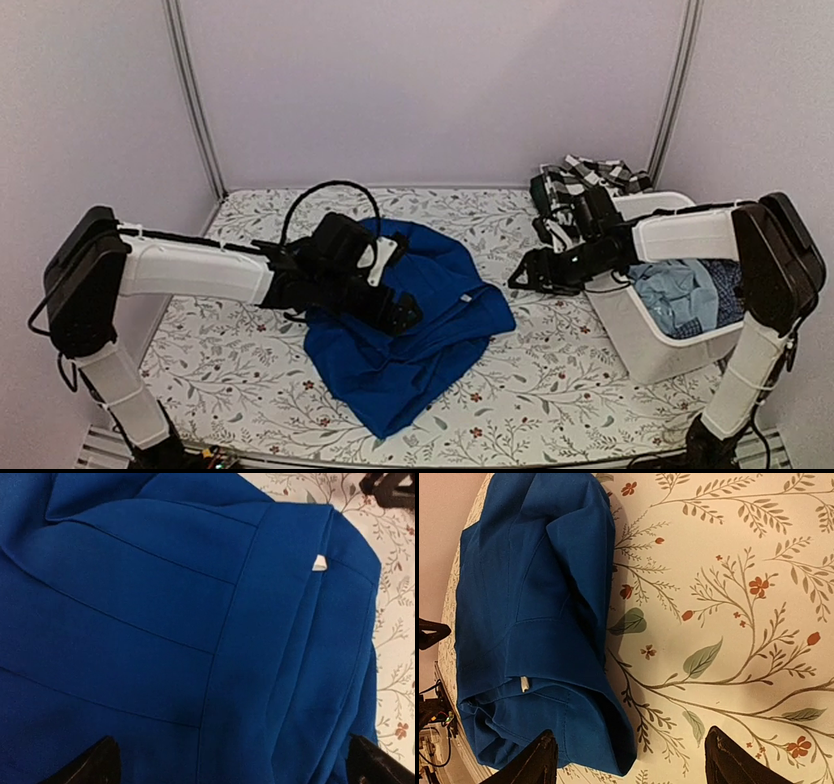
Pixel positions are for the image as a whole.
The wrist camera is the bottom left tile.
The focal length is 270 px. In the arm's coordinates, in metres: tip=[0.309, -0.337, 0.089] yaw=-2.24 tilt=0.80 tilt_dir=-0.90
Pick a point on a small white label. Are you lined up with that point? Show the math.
Small white label: at (320, 563)
Where the gripper would land, going straight down: (212, 739)
Offset right in the image ≈ 0.065 m
Offset up in the image ≈ 0.106 m
Image right, in the arm's axes = (cos(yaw), sin(yaw)) = (cos(-2.24), sin(-2.24)) = (-0.620, -0.784)
Image up, in the arm's axes = (-sin(yaw), cos(yaw)) = (0.784, -0.620)
Move = offset right · image right + offset up · image up = 0.065 · (-0.620, -0.784) + 0.106 · (0.784, -0.620) = (0.043, -0.117) m
Goal = tip + move = (0.309, -0.337) + (0.043, -0.117) = (0.352, -0.454) m
Length of the move = √(0.043² + (-0.117)²) = 0.125 m
Lined up (within 0.02 m)? 0.125 ≥ 0.02, so no
